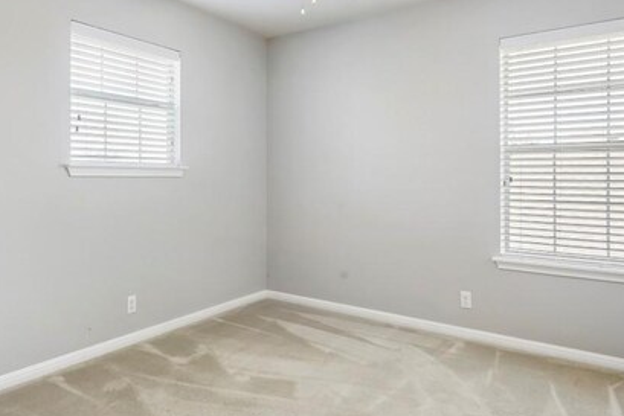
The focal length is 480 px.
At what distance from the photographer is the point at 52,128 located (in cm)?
280

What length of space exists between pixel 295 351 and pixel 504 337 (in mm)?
1503

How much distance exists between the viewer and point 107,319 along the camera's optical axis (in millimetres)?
3239

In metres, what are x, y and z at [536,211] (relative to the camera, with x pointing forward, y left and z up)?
(3.53, -1.55, 0.00)

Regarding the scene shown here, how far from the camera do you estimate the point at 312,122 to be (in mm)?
4440

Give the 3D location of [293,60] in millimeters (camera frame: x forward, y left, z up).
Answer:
(4488, 186, 1436)

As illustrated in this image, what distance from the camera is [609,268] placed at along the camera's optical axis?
329 cm

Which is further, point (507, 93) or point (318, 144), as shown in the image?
point (318, 144)

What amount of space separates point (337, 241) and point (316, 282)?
18.1 inches

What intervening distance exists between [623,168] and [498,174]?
0.73 metres

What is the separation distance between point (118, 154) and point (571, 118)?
10.2ft

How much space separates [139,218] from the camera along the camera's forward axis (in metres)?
3.43

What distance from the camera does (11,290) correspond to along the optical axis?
2.65m

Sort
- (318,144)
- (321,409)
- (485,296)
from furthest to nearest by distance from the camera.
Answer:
(318,144)
(485,296)
(321,409)

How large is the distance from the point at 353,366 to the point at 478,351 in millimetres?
948

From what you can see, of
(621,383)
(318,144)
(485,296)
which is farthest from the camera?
(318,144)

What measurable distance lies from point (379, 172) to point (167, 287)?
1.99 meters

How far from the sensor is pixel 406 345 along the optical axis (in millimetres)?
3609

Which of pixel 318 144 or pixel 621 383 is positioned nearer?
pixel 621 383

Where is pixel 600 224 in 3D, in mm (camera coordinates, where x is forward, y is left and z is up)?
(3316, -1843, -90)

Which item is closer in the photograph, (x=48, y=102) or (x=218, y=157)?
(x=48, y=102)

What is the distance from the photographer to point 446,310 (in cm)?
390

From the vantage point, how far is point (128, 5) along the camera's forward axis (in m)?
3.20
